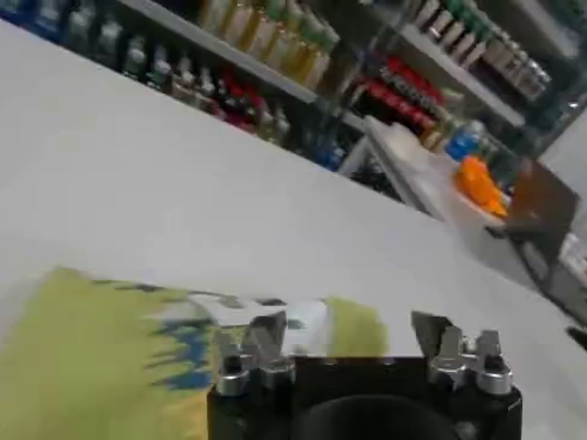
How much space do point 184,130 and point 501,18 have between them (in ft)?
5.483

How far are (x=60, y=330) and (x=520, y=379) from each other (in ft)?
1.790

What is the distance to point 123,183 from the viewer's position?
377 mm

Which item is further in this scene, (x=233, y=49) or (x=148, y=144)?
(x=233, y=49)

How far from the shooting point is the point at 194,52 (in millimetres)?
1391

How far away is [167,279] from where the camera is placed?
318mm

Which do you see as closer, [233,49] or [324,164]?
[233,49]

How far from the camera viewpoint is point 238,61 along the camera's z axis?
1.228 meters

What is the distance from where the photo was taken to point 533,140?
1.691 metres

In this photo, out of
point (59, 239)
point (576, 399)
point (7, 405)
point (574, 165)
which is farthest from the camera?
point (574, 165)

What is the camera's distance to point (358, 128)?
1.425m

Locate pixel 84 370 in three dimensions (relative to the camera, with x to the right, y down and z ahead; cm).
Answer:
(-11.5, 8.3, 22.6)

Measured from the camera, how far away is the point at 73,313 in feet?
0.813

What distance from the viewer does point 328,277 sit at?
0.442 m

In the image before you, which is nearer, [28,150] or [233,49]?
[28,150]

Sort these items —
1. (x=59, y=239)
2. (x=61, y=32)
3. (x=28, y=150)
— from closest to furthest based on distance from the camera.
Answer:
(x=59, y=239) < (x=28, y=150) < (x=61, y=32)

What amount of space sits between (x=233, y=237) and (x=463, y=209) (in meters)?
0.873

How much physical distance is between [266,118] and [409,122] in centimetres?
59.1

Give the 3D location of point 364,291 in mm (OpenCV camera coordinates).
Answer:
(84, 85, 463)

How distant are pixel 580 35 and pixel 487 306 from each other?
1.577 m

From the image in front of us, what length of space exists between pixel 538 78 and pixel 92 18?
1674 mm

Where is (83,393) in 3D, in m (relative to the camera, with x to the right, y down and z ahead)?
(-0.111, 0.092, 0.217)

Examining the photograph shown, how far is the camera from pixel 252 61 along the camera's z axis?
1236 millimetres
